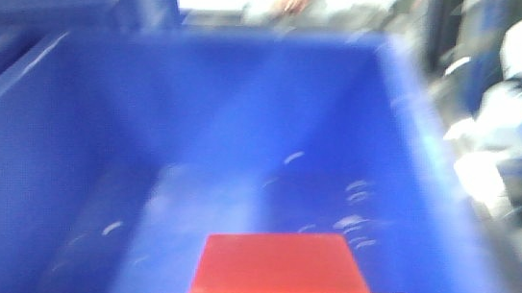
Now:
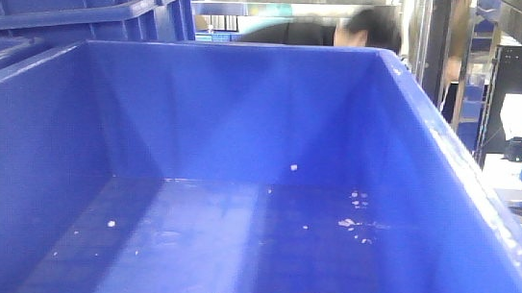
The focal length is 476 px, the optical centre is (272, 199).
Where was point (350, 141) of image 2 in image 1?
[350, 132]
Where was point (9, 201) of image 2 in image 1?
[7, 233]
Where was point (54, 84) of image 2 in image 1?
[38, 95]
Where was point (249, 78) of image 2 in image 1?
[243, 70]
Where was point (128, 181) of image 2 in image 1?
[124, 171]
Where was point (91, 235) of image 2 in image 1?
[92, 242]
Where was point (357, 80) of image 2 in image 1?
[357, 71]
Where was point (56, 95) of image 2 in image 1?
[42, 106]
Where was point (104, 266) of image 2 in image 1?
[107, 281]
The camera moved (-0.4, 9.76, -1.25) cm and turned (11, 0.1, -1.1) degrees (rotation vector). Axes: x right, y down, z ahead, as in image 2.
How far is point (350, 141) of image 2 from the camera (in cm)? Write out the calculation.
In image 1: (350, 132)
Lens distortion: small
Without the rotation = (350, 132) rotated by (-11, -0.1, 1.1) degrees = (349, 225)
Parallax in y = 225 - 141 = 84 px
Pixels from centre = 225 - 199 = 26 px
Depth = (focal length × move down - pixels from centre × move ahead) / parallax = (476 × 9.76 - 26 × (-1.25)) / 84 = (4645.76 - (-32.5)) / 84 = 4678.26 / 84 = 55.7 cm
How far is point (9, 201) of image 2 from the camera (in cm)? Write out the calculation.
In image 1: (7, 233)
Lens distortion: small
Without the rotation = (7, 233) rotated by (-11, -0.1, 1.1) degrees = (-4, 322)
Parallax in y = 322 - 201 = 121 px
Pixels from centre = 322 - 199 = 123 px
Depth = (focal length × move down - pixels from centre × move ahead) / parallax = (476 × 9.76 - 123 × (-1.25)) / 121 = (4645.76 - (-153.75)) / 121 = 4799.51 / 121 = 39.7 cm
